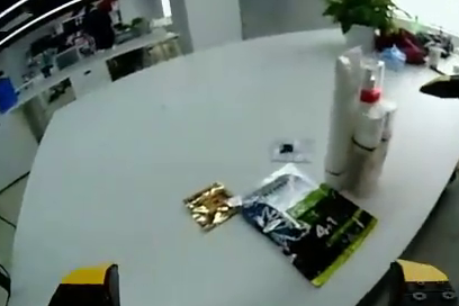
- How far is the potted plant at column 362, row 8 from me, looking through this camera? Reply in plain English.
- The potted plant at column 362, row 8 sits about 71 cm away.
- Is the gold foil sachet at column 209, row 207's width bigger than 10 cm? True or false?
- false
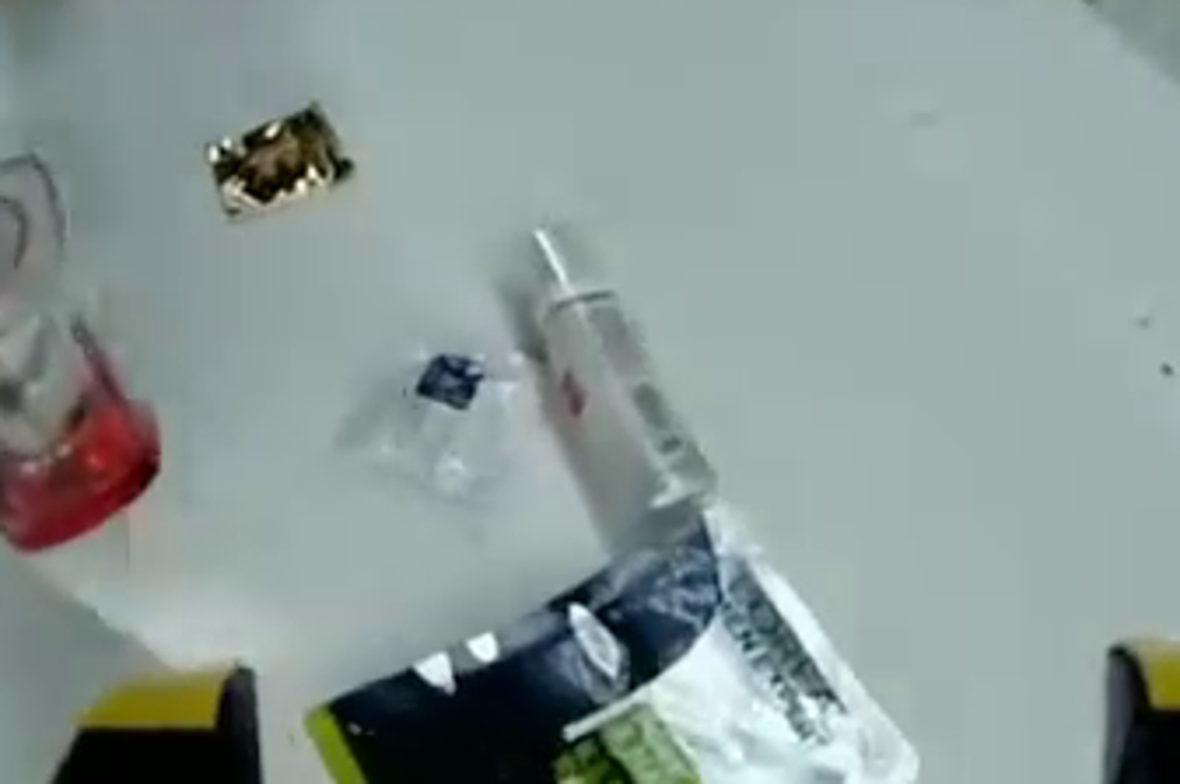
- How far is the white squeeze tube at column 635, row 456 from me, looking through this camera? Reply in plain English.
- The white squeeze tube at column 635, row 456 sits about 23 cm away.
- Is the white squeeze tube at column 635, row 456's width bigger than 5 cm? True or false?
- false
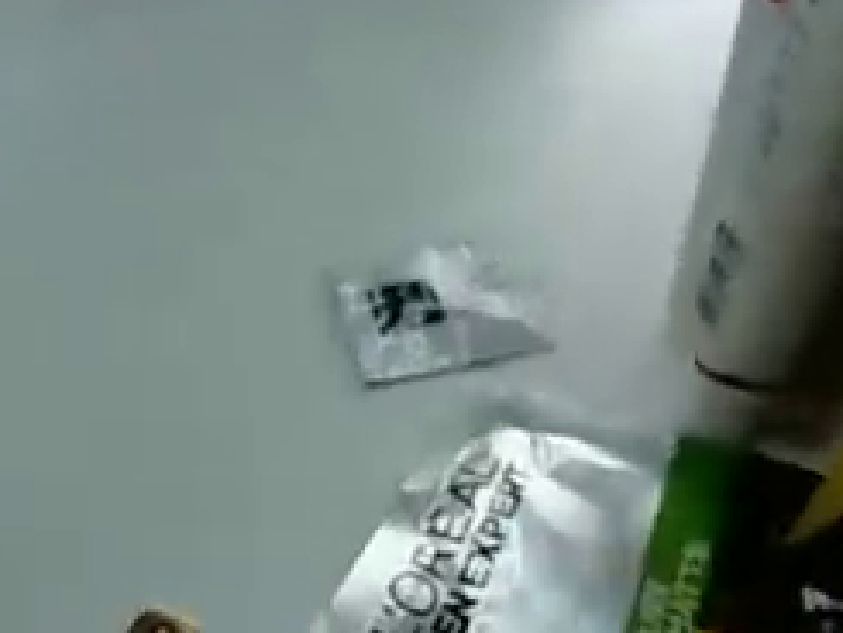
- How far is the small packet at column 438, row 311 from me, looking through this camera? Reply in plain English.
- The small packet at column 438, row 311 sits about 25 cm away.
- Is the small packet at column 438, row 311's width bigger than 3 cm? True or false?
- true
